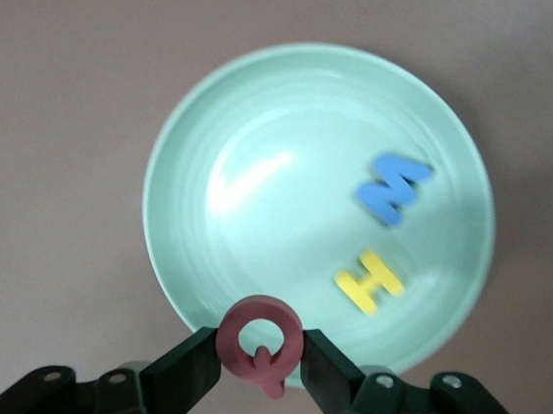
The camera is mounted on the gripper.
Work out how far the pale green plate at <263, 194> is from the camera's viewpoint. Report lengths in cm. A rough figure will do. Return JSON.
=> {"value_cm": 24}
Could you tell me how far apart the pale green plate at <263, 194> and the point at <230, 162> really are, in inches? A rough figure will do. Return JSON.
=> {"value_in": 1}
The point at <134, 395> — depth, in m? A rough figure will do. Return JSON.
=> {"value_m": 0.10}
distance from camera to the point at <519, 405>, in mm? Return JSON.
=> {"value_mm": 234}
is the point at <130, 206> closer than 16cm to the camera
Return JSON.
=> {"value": false}
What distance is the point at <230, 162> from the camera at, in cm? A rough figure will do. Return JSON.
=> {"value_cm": 24}
